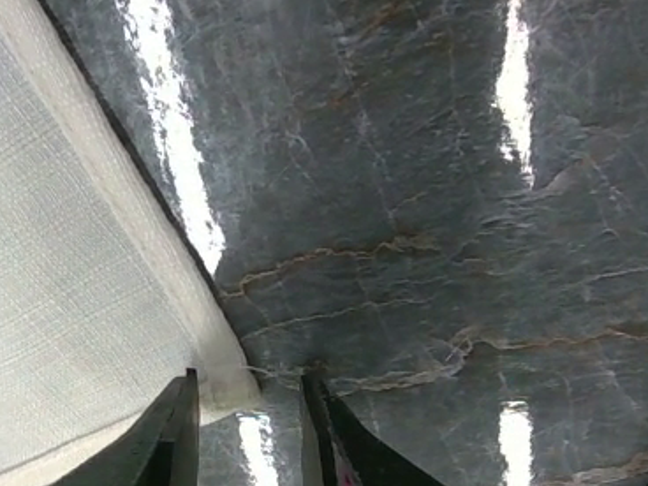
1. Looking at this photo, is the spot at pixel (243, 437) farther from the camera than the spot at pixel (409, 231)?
yes
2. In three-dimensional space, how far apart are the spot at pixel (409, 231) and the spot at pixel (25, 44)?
roughly 7.8 centimetres
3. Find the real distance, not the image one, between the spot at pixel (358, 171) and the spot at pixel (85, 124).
roughly 5.2 centimetres
